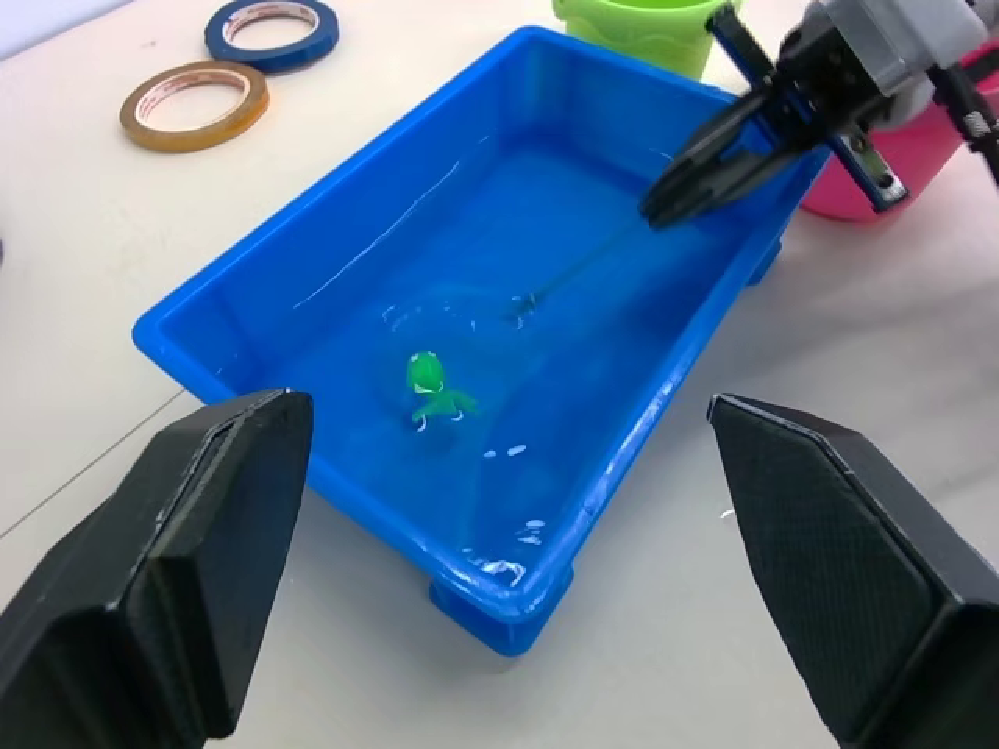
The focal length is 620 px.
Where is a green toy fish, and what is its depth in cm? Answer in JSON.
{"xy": [425, 373], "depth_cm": 28.9}
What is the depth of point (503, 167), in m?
0.385
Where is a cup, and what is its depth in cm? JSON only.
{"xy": [661, 31], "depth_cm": 36.1}
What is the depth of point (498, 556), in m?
0.245
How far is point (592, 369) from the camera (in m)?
0.294
